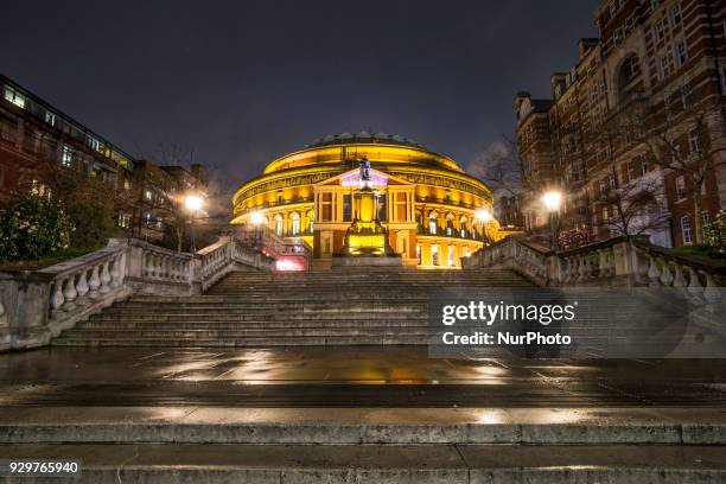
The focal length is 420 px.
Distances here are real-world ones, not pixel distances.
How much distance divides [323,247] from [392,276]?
144ft

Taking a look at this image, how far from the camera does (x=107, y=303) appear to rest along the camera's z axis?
12250 mm

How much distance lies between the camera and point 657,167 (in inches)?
1617

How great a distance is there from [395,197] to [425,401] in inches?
2460

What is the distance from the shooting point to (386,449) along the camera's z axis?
3.44 metres

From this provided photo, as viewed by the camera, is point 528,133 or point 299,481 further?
point 528,133

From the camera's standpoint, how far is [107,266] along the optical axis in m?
12.6

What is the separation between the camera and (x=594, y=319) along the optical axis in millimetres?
11039

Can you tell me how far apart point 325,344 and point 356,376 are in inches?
166

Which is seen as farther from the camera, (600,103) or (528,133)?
(528,133)

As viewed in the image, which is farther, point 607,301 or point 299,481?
point 607,301

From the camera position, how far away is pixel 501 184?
34.7 metres

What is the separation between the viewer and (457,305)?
13.2 metres

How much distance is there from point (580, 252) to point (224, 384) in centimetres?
1411

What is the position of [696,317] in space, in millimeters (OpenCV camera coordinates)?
(8251, 1861, 10500)

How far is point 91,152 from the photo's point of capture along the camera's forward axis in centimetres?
5225

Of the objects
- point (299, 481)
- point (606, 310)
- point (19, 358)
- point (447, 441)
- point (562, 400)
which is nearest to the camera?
point (299, 481)

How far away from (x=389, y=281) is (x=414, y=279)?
3.97ft

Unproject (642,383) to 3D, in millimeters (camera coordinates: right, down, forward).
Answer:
(3757, 1906, 5715)

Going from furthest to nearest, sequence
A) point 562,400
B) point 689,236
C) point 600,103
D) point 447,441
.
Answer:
point 600,103 → point 689,236 → point 562,400 → point 447,441

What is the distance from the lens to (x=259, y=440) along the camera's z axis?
3584mm

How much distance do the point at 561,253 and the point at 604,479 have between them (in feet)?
49.3

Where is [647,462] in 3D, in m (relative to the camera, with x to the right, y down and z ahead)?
(2.12, 1.64, 3.16)
